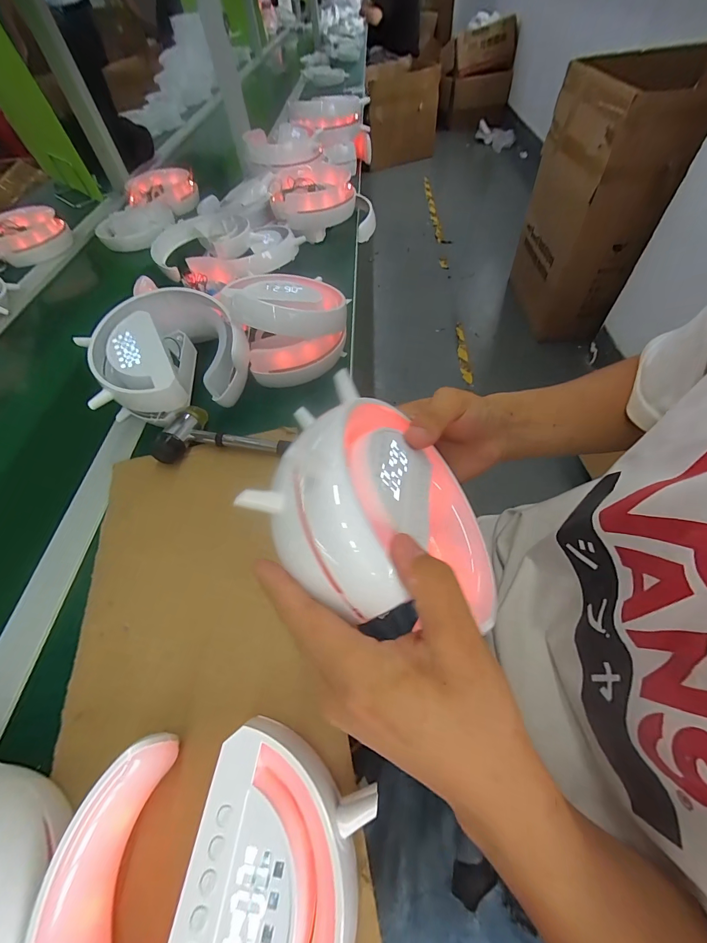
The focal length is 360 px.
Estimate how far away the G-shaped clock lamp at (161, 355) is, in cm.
41.6
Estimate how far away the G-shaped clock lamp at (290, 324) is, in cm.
45.6
